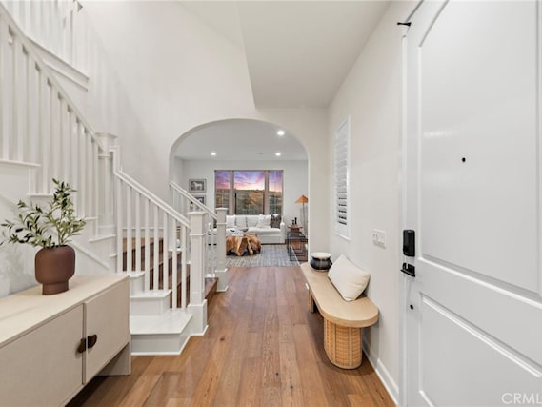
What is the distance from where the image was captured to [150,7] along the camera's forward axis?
11.1 feet

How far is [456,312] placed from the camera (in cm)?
99

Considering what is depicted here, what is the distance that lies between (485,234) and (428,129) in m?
0.57

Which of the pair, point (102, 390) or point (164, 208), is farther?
point (164, 208)

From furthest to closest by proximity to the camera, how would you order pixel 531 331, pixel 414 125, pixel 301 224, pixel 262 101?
pixel 301 224 > pixel 262 101 > pixel 414 125 > pixel 531 331

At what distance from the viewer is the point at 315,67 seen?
7.48 feet

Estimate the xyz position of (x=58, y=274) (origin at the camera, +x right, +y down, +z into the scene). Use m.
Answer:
(-1.16, 0.39, 1.35)

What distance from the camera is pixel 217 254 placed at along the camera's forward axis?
3.54m

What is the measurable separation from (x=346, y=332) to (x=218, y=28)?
12.7 ft

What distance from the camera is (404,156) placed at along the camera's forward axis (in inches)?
53.7

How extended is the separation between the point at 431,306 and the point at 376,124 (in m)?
1.24

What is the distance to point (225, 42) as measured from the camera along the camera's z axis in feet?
10.9

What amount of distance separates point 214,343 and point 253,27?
8.67 feet

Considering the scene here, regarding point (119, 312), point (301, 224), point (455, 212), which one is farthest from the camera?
point (301, 224)

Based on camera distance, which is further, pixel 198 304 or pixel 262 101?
pixel 262 101

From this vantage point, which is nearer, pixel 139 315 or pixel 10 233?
pixel 10 233

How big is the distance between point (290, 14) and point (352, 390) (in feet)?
8.56

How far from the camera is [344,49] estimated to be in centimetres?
199

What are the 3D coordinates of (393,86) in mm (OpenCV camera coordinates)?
(780, -741, 1491)

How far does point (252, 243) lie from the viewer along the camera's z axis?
6.29m

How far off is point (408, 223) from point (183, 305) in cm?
213

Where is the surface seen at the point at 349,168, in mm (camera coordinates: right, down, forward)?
(772, -346, 2330)

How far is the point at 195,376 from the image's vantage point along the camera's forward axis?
1.78 metres
